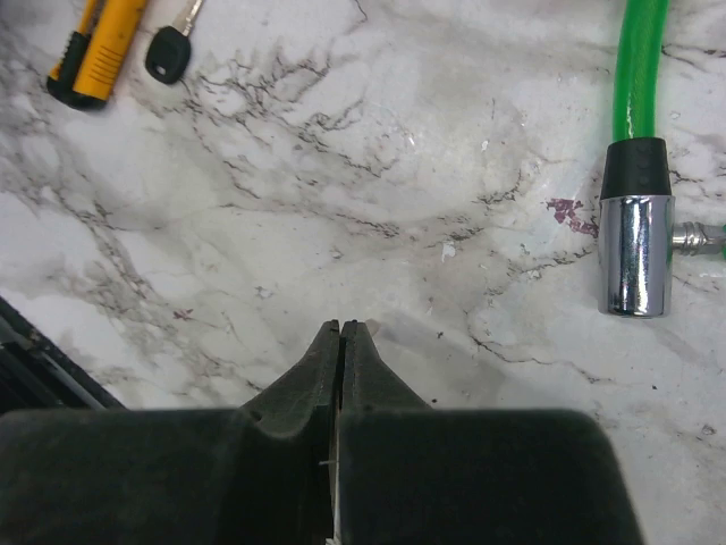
> What depth would a depth sensor at the camera report for the tiny silver metal key located at (169, 55) (cm)?
23.4
> The spot at (452, 244) — depth (cm)?
18.6
> quick q: the spot at (309, 502) farther from cam than the spot at (602, 422)? Yes or no?
No
